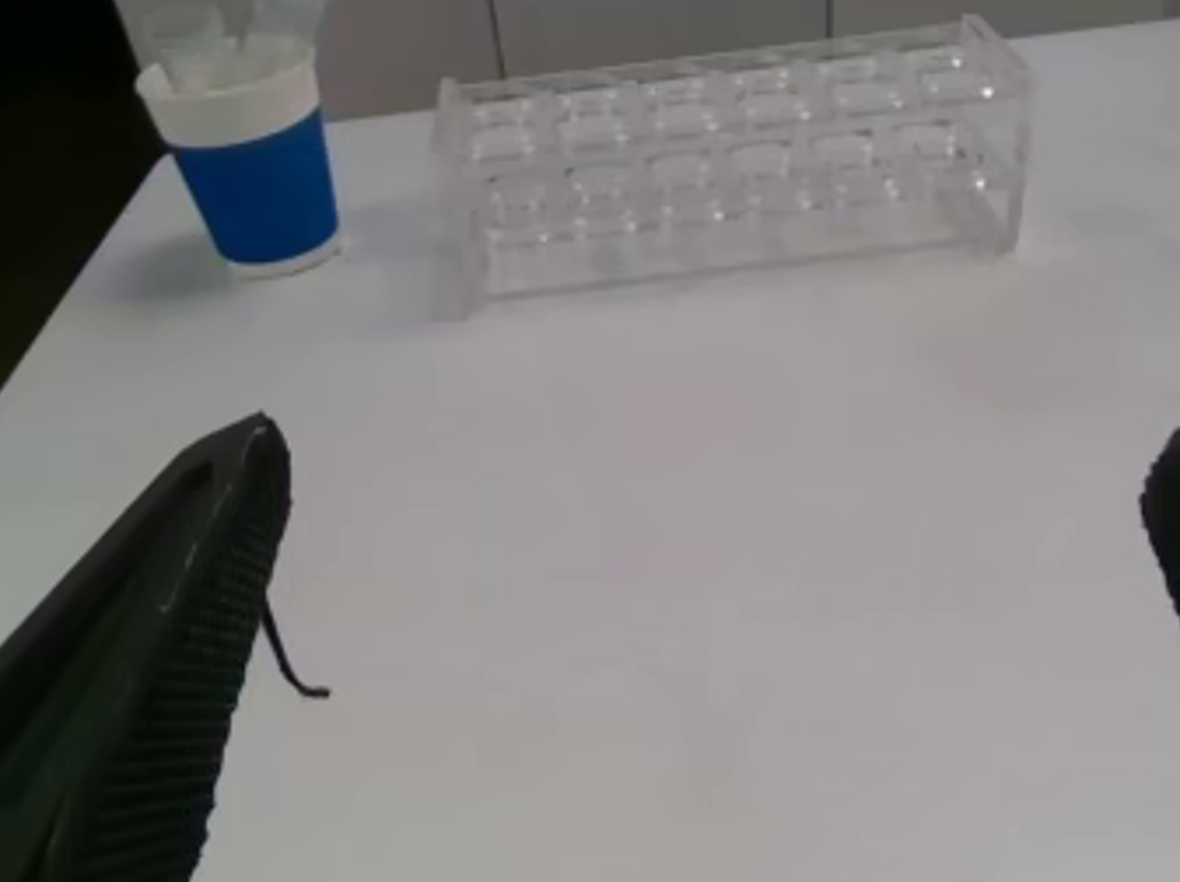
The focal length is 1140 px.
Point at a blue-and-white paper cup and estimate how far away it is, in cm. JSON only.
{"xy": [246, 134], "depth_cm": 48.3}
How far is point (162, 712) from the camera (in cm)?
8.6
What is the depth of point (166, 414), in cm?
45.3
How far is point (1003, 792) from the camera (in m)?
0.280
